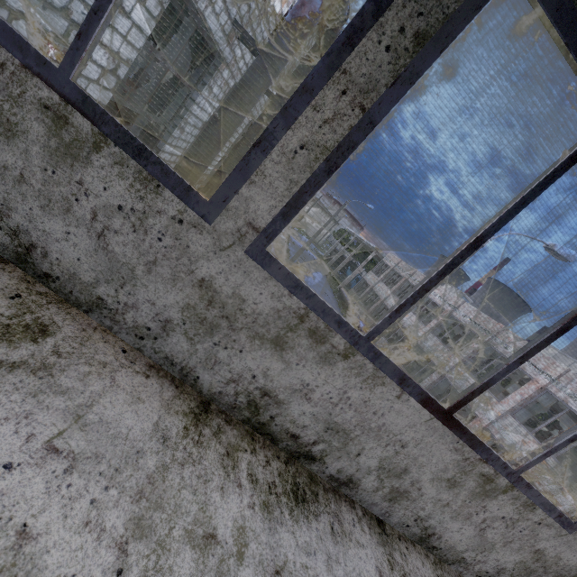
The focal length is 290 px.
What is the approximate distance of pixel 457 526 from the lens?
6.62 feet

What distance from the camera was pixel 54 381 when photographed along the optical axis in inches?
44.9

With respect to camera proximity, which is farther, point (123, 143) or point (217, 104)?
point (217, 104)

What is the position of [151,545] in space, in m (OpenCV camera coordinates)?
(-0.46, 0.88, 0.98)

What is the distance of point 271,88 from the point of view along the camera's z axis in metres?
12.1

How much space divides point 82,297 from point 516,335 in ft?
73.0

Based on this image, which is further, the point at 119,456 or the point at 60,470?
the point at 119,456

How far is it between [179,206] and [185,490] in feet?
3.98

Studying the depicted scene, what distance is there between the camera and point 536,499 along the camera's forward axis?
6.32 ft

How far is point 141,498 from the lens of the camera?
1.06m

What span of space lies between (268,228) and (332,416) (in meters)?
1.15

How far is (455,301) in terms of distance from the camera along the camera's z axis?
23344 millimetres

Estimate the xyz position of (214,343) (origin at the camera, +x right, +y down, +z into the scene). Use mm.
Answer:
(-397, 291, 1538)

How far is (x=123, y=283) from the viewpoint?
1.43m

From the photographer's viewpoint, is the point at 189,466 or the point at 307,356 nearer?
the point at 189,466

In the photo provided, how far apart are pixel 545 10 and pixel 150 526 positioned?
237cm

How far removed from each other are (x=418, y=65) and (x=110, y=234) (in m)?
1.50

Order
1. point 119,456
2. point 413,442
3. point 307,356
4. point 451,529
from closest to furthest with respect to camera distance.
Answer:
point 119,456 < point 307,356 < point 413,442 < point 451,529

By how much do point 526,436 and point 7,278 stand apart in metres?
19.2

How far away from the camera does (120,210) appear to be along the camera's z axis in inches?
51.7

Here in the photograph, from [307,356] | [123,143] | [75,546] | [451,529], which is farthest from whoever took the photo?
[451,529]

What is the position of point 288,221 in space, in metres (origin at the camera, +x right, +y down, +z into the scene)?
(0.00, -0.31, 1.33)

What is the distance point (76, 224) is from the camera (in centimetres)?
133
